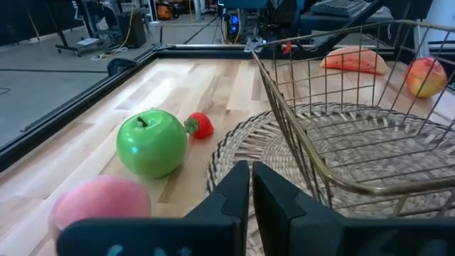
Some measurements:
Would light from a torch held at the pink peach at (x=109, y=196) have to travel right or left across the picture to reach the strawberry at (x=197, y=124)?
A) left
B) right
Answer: B
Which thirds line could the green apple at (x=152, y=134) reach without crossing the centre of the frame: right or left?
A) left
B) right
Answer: A
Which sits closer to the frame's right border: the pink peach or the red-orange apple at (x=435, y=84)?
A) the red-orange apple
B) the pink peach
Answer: A
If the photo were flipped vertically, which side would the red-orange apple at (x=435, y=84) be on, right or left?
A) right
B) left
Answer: A
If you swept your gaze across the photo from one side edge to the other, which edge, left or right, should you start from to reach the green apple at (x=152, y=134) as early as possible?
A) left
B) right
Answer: A
